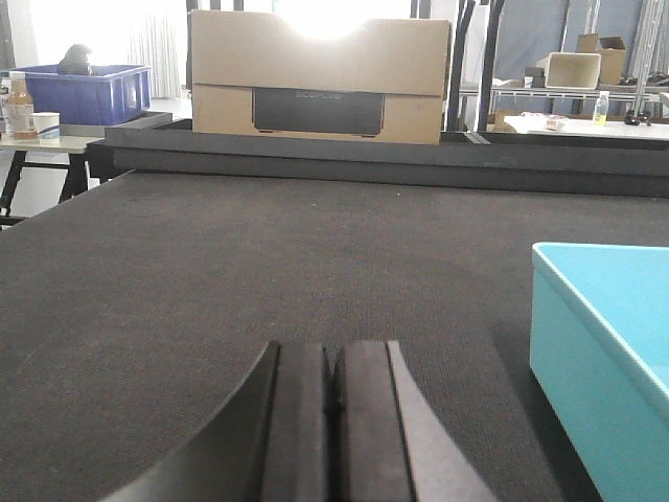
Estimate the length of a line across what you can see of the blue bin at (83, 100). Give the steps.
Real size: about 14.1 cm
Opposite edges: (83, 75), (83, 123)
Size in the image = 123 - 75 = 48 px
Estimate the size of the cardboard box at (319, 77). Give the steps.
Real size: about 45.5 cm
Opposite edges: (192, 72), (443, 82)
Size in the image = sqrt((443 - 192)^2 + (82 - 72)^2) = 251 px
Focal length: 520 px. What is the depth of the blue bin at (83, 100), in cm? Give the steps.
Distance from the camera = focal length * real size / size in the image = 520 * 14.1 / 48 = 152.8 cm
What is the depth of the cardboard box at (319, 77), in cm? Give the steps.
Distance from the camera = focal length * real size / size in the image = 520 * 45.5 / 251 = 94.3 cm
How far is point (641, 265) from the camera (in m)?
0.394
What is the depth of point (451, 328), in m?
0.464
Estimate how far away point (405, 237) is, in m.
0.683
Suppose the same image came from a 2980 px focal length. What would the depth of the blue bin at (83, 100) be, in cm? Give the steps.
Distance from the camera = focal length * real size / size in the image = 2980 * 14.1 / 48 = 875.4 cm
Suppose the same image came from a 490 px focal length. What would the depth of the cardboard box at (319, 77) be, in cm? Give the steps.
Distance from the camera = focal length * real size / size in the image = 490 * 45.5 / 251 = 88.8 cm
